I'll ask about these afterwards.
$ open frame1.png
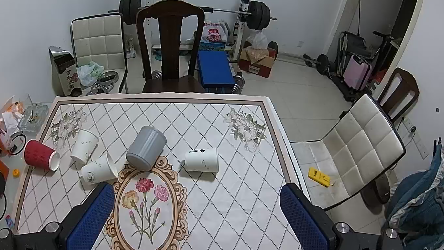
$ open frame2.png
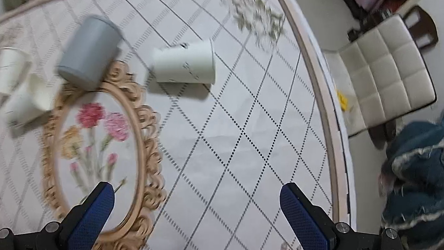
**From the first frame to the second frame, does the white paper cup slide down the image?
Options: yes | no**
no

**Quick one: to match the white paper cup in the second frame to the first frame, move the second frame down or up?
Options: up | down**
down

